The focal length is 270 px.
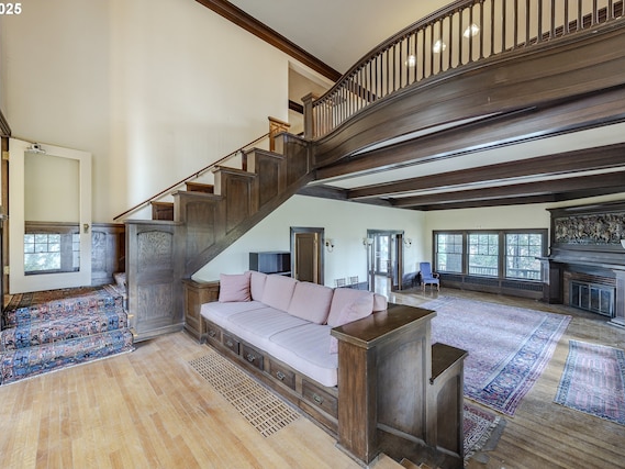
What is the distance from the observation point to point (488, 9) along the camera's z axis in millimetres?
4857

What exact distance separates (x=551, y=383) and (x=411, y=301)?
13.4 ft

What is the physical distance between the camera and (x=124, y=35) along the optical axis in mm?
4799

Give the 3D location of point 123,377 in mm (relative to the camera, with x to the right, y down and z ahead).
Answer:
(-1838, 1396, 2765)

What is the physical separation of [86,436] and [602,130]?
547cm

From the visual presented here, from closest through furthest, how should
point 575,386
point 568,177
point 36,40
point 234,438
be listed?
1. point 234,438
2. point 575,386
3. point 36,40
4. point 568,177

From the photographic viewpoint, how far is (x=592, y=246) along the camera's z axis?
5981 millimetres

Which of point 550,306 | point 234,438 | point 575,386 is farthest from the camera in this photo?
point 550,306

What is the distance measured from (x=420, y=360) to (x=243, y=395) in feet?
5.17

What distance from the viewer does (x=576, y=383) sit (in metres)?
3.22

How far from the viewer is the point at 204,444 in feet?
6.26

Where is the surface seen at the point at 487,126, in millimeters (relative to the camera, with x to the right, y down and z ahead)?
(1883, -1156, 2867)

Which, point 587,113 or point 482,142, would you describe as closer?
point 587,113

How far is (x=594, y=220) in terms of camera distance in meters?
6.02

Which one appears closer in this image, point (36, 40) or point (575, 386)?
point (575, 386)

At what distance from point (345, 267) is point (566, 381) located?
15.4 ft

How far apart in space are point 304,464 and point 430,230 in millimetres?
9322

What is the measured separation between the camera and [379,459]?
1.67m

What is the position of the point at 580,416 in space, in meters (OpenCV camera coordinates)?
(2.71, 1.84, 2.66)

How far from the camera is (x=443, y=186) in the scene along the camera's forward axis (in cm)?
524

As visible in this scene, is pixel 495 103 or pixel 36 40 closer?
pixel 495 103

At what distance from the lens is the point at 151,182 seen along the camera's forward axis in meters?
4.94

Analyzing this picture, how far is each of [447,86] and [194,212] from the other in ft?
11.6
